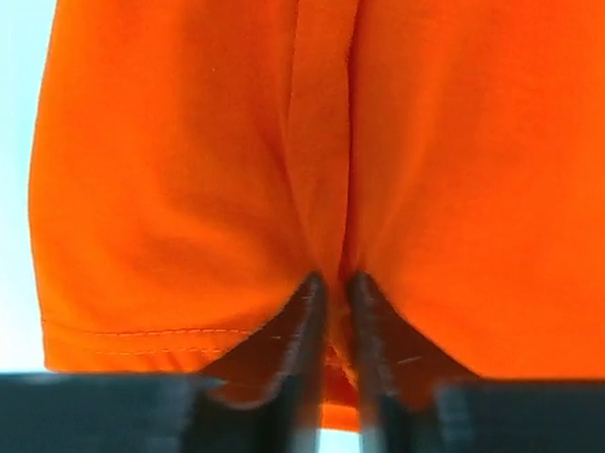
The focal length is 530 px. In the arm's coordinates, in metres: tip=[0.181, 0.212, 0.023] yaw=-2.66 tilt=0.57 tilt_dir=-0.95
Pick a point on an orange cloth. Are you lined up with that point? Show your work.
Orange cloth: at (490, 101)
Where the gripper would land: (338, 279)
Gap right in the picture ≈ 0.038 m
Gap up in the picture ≈ 0.050 m
Picture right, in the arm's axes = (cos(yaw), sin(yaw)) = (cos(-2.66), sin(-2.66)) = (-0.886, -0.463)
Picture up, in the arm's axes = (-sin(yaw), cos(yaw)) = (0.463, -0.886)
Move = gap right × picture right + gap up × picture up = 0.038 × (-0.886, -0.463) + 0.050 × (0.463, -0.886) = (-0.011, -0.062) m
New position = tip + move = (0.181, 0.212) + (-0.011, -0.062) = (0.170, 0.150) m
Length of the move = √((-0.011)² + (-0.062)²) = 0.063 m
Lined up (within 0.02 m)? 0.063 ≥ 0.02, so no
